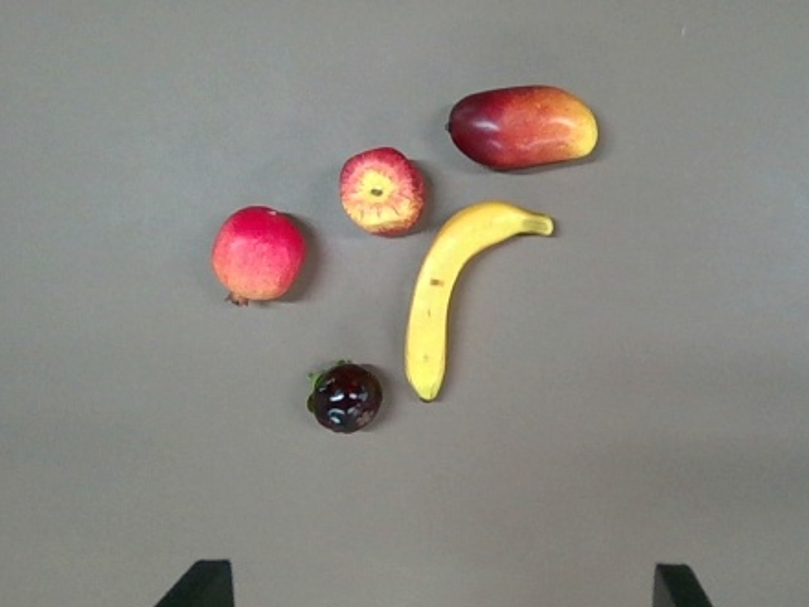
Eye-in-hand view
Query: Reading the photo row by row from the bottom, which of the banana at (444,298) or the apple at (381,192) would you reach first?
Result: the banana
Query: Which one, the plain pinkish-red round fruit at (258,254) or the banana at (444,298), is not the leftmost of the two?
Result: the banana
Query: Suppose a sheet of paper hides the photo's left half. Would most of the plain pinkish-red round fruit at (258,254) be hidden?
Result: yes
